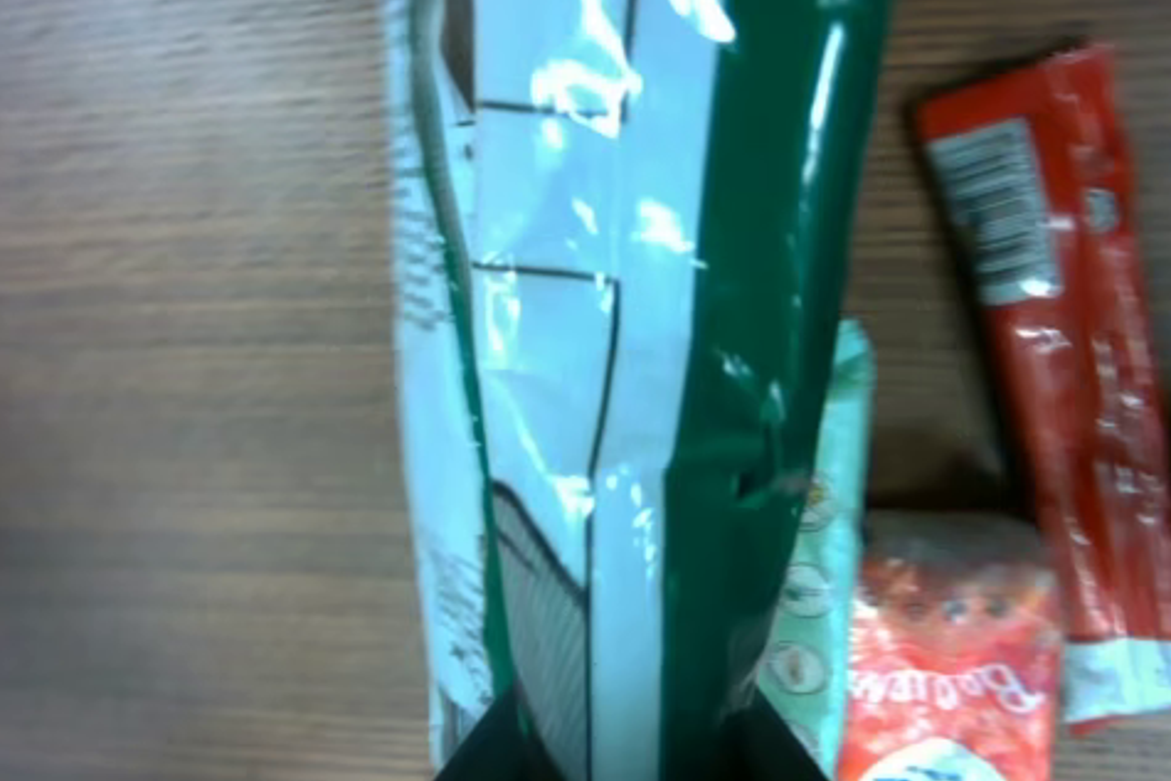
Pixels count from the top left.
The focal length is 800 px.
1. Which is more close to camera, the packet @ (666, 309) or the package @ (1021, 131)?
the packet
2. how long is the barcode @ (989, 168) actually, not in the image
3.2 cm
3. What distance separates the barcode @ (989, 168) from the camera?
14.3 cm
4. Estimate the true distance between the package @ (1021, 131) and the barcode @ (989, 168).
0.8 cm
